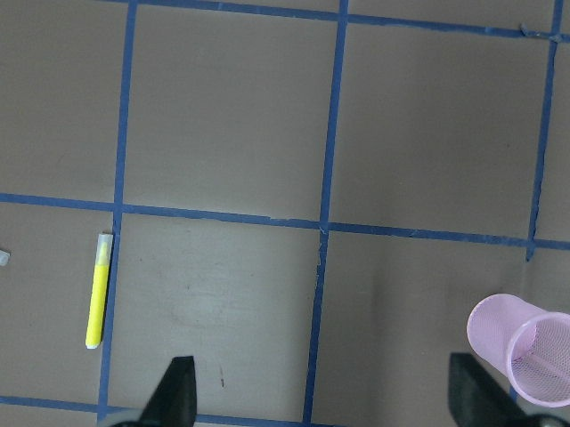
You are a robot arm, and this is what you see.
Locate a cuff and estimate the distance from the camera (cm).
I don't see any cuff in this image.

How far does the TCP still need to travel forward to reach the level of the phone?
This image doesn't seem to have a phone in it.

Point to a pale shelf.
I can't spot any pale shelf.

